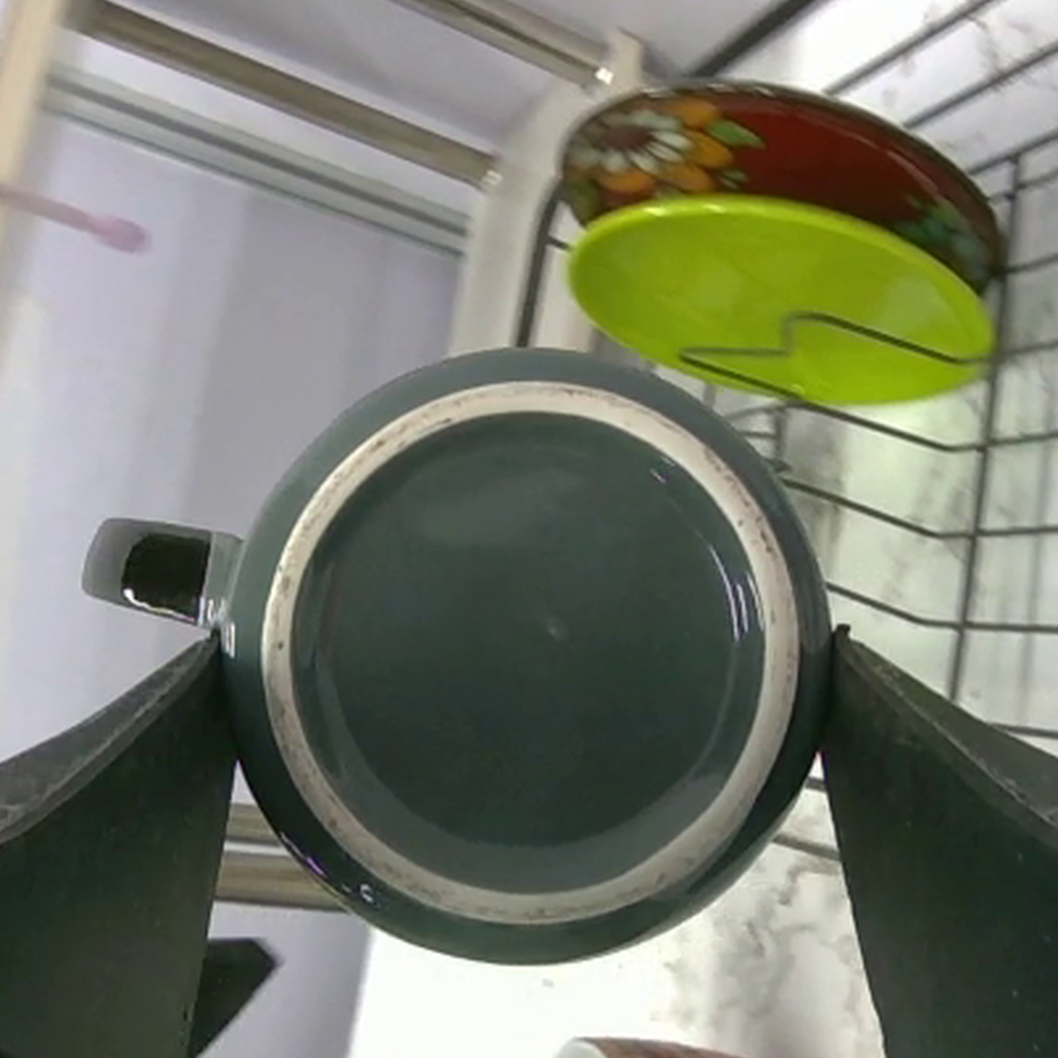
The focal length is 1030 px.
**Question:** As seen in the frame, should the dark grey mug near <522, 622> be carried up or down to reach the lime-green plate near <722, 290>? Format: JSON
**Answer:** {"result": "up"}

**Question:** The dark grey mug near <522, 622> doesn't move. Which way, right or left, does the lime-green plate near <722, 290> need to travel in the image to reach it? Format: JSON
**Answer:** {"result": "left"}

**Question:** Direction check: does moving the small patterned bowl near <704, 135> to the dark grey mug near <522, 622> mean going left or right in the image? Format: JSON
**Answer:** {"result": "left"}

